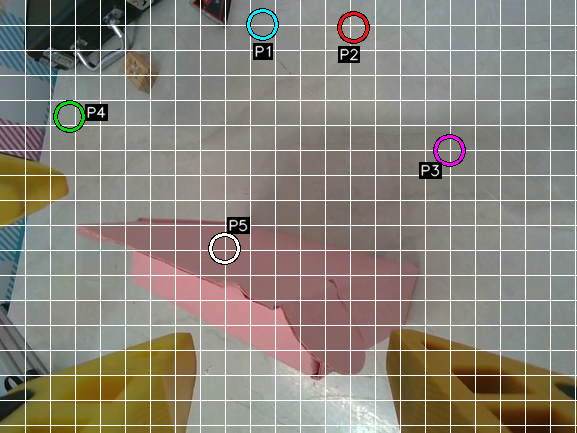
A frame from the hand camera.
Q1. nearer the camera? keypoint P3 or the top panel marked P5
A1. the top panel marked P5

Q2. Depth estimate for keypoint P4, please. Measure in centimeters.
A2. 56.4 centimetres

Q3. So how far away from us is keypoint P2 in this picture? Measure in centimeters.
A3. 27.0 centimetres

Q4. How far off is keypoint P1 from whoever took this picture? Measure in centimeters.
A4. 32.8 centimetres

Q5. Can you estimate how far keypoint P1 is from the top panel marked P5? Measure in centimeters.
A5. 24.1 centimetres

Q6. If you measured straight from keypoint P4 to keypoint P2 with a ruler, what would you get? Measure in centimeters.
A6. 49.5 centimetres

